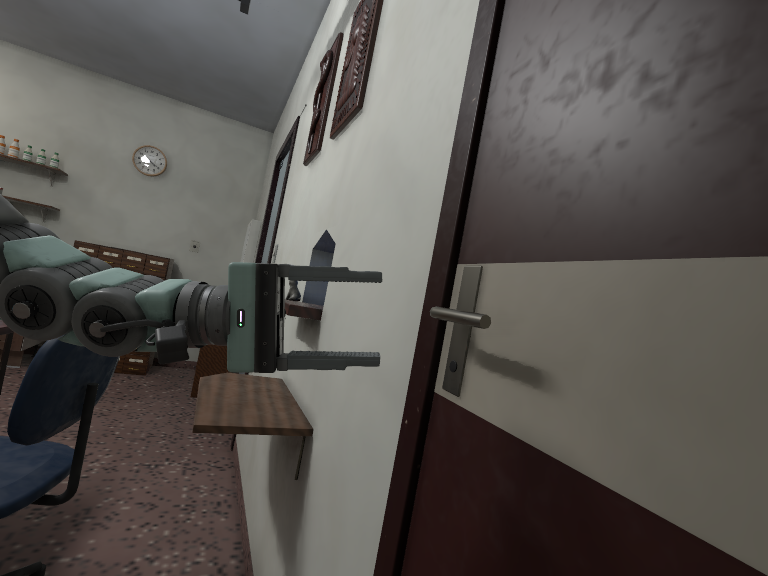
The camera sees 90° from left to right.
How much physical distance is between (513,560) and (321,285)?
1175 mm

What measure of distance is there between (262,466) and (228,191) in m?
3.431

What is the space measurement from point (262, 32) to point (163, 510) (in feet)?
9.454

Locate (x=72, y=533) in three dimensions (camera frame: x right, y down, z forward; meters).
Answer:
(-1.188, 0.936, 1.464)

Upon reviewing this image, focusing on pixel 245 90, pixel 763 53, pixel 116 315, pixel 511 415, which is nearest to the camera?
pixel 763 53

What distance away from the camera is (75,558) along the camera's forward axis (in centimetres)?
135.0

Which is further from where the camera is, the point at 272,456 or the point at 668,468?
the point at 272,456

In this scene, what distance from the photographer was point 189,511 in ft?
5.667

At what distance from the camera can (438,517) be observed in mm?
482

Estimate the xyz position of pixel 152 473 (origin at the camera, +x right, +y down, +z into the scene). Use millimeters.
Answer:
(-1192, 955, 1977)

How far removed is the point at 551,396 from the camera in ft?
1.193

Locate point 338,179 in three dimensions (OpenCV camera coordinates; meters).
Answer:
(-0.151, -0.361, 1.276)

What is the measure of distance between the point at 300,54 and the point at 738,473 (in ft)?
10.606

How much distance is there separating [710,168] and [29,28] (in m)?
4.685

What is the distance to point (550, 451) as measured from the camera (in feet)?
1.160

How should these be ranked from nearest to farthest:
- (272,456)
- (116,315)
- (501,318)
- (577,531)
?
1. (577,531)
2. (116,315)
3. (501,318)
4. (272,456)

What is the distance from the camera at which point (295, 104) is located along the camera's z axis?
9.432 feet

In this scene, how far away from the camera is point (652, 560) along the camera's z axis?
266 mm

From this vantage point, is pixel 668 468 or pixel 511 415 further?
pixel 511 415

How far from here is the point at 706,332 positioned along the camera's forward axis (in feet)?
0.858

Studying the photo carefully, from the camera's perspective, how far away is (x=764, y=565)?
0.216m

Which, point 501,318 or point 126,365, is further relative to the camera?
point 126,365

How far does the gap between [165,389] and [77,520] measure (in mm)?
1890
